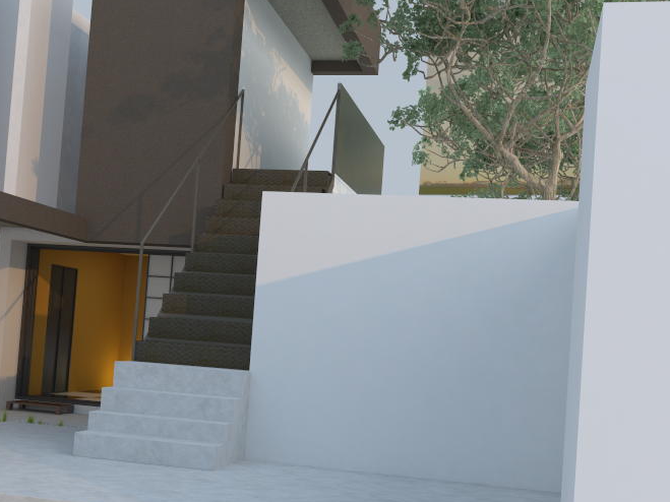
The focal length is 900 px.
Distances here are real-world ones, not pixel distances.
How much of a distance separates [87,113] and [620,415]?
338 inches

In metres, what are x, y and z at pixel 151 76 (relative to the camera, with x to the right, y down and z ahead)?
(-2.07, -1.97, 10.25)

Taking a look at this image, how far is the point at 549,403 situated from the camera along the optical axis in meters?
6.89

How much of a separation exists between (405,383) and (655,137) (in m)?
4.36

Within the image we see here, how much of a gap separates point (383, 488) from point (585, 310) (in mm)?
3699

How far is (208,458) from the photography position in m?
6.62

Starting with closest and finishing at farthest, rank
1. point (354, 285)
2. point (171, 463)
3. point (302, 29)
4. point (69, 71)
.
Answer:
1. point (171, 463)
2. point (354, 285)
3. point (302, 29)
4. point (69, 71)

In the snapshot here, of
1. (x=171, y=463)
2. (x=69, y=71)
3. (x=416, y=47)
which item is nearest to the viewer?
(x=171, y=463)

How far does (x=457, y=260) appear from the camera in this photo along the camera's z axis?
7161mm

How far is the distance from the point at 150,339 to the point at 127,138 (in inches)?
121

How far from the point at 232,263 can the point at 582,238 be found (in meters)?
5.61

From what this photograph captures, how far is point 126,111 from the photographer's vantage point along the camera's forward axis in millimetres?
10268

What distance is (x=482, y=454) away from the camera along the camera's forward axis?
695 cm

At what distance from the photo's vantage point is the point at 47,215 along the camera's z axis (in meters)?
9.39

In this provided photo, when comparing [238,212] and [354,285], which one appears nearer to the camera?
[354,285]

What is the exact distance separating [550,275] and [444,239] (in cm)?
87

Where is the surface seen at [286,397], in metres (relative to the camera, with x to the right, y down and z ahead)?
(-0.40, 1.21, 7.32)

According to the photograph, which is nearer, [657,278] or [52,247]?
[657,278]

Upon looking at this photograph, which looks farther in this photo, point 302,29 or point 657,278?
point 302,29

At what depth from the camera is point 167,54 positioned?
33.6 ft

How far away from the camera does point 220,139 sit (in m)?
9.99

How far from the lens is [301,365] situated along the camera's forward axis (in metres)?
7.33

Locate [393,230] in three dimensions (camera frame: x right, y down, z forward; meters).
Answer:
(0.48, -0.16, 7.29)
